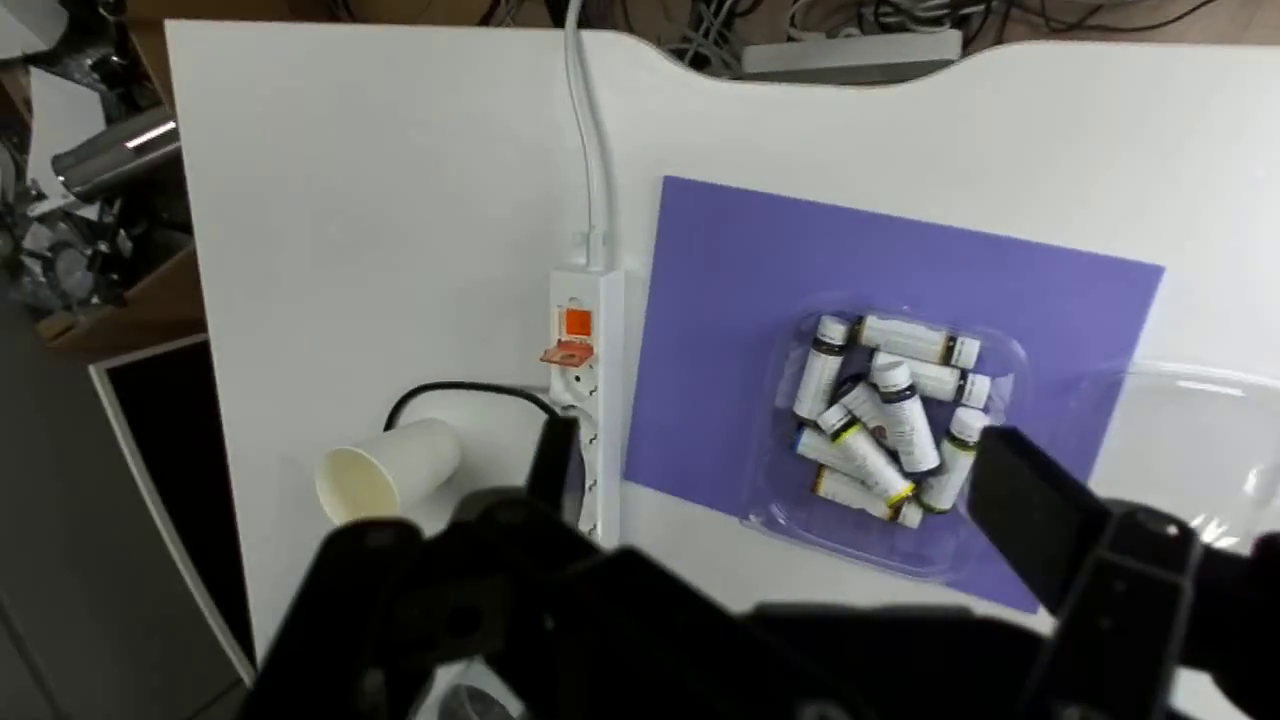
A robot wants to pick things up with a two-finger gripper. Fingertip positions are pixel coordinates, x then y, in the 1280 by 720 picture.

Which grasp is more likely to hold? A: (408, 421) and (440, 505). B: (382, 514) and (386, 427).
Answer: B

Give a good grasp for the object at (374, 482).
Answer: [[372, 427], [391, 507]]

